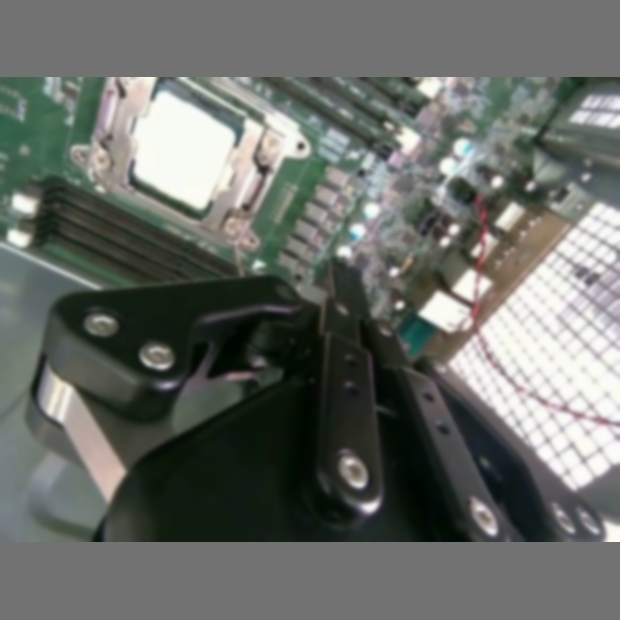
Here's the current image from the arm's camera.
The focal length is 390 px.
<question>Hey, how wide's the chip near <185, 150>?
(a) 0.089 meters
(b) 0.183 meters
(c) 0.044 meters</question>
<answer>c</answer>
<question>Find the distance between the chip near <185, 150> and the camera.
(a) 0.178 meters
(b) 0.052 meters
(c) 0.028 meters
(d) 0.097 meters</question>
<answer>a</answer>
